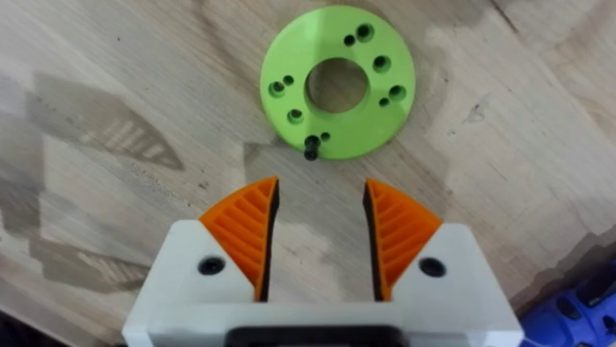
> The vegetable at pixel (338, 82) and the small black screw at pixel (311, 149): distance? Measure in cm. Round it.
4
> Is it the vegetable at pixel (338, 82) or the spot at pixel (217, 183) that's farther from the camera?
spot at pixel (217, 183)
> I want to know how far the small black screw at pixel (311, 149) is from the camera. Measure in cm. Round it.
20
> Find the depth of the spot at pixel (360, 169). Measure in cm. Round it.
24
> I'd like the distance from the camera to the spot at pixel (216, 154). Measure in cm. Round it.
24
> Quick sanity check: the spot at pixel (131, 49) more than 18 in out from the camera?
nope
